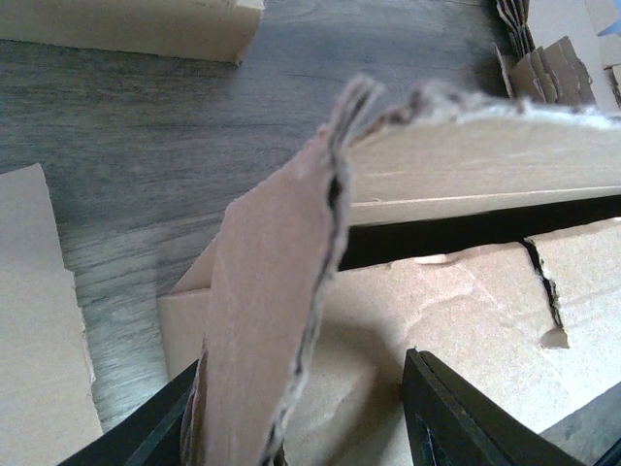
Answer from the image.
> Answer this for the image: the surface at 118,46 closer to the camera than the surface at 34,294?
no
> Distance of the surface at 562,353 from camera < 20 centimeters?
yes
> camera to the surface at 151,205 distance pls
24.8 centimeters
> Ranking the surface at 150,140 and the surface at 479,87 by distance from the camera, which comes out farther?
the surface at 479,87
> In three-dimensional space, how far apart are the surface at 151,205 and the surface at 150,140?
4.5 centimeters
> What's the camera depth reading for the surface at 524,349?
11.8 centimeters
